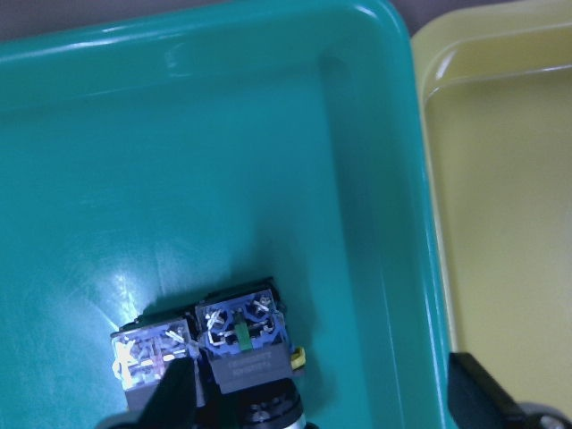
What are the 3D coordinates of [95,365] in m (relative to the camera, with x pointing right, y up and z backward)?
(-0.095, -0.074, -0.204)

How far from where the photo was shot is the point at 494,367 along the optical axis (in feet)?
0.693

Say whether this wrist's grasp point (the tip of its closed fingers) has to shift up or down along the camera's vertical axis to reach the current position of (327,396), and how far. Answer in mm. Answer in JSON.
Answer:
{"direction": "down", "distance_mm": 33}

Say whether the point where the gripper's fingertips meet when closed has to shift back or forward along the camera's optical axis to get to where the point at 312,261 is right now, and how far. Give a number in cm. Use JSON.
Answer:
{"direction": "forward", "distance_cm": 4.2}

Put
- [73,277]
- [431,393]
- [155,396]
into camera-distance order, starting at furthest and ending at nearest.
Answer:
[73,277]
[431,393]
[155,396]

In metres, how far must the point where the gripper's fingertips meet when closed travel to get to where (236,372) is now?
0.036

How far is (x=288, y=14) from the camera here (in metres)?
0.168

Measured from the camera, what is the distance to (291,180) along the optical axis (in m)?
0.200

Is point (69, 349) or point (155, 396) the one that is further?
point (69, 349)

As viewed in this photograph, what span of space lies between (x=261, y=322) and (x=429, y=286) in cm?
7.1

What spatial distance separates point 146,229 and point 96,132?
0.052 meters

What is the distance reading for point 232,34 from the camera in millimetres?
173

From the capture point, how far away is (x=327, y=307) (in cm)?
20.4

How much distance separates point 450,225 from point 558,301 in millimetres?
69

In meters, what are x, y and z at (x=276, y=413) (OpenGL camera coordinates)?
(-0.005, -0.083, -0.174)

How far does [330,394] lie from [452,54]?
0.553ft

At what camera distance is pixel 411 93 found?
6.63 inches

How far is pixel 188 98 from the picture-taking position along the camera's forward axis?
0.649 feet

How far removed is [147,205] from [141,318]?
54mm

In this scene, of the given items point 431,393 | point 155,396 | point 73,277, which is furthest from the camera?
point 73,277

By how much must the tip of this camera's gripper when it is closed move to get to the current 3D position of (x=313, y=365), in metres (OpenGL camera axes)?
(0.001, -0.017, -0.046)

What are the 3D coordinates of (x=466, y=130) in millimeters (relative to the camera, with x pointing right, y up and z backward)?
(88, 41, -203)

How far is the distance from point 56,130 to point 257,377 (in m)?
0.147

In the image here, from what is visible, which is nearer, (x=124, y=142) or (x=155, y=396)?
(x=155, y=396)

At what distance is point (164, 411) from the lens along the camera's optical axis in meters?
0.112

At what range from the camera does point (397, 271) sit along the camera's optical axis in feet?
0.620
